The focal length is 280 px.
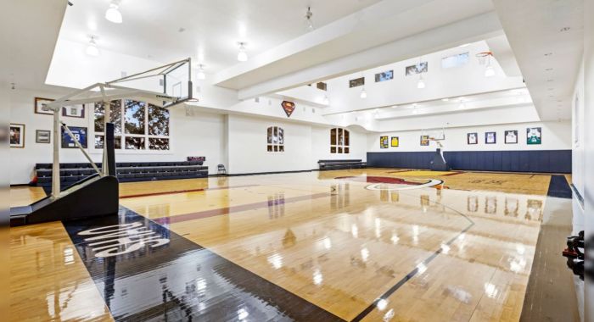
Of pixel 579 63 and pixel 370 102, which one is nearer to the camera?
pixel 579 63

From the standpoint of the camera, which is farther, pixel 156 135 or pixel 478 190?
pixel 156 135

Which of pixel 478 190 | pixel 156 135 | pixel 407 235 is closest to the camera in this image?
pixel 407 235

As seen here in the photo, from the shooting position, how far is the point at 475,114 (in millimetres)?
15195

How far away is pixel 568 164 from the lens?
43.4ft

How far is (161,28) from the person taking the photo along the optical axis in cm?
675

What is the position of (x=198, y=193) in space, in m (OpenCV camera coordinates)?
(-2.41, 0.80, 6.81)

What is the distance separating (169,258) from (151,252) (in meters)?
0.27

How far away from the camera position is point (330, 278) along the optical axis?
222 centimetres

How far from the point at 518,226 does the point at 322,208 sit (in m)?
2.82

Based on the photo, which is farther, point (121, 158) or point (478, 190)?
point (121, 158)

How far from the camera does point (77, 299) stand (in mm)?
1917

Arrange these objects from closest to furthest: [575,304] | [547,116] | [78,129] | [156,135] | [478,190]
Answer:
[575,304] → [478,190] → [78,129] → [156,135] → [547,116]

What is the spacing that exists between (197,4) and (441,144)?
51.4ft

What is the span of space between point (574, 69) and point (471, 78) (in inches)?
193

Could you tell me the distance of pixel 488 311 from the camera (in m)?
1.77

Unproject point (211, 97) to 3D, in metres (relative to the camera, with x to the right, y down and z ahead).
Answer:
(-3.25, -2.44, 10.57)

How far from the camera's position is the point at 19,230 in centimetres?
353

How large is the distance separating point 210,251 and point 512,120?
16.6 m

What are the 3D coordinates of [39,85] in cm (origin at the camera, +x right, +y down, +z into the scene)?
(-710, -209, 764)

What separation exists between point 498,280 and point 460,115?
52.4ft

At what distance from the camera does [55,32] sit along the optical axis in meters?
4.74

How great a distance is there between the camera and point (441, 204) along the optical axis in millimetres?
5293
